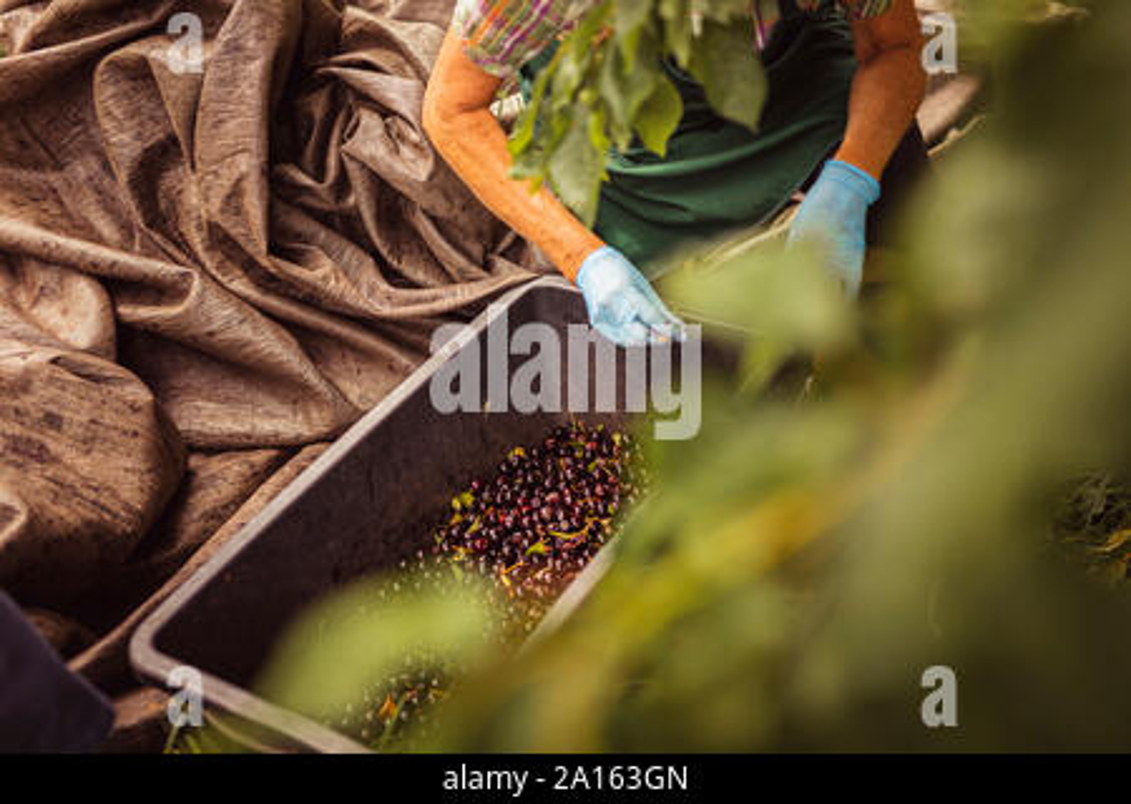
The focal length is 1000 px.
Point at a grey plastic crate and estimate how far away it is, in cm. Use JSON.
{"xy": [348, 531], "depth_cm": 110.9}
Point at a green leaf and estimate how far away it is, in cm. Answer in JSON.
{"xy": [579, 167], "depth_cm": 67.1}
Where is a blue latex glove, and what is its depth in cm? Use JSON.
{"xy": [838, 219], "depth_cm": 127.3}
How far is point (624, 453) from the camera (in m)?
1.24
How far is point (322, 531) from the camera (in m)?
1.08
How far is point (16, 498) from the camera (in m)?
1.07
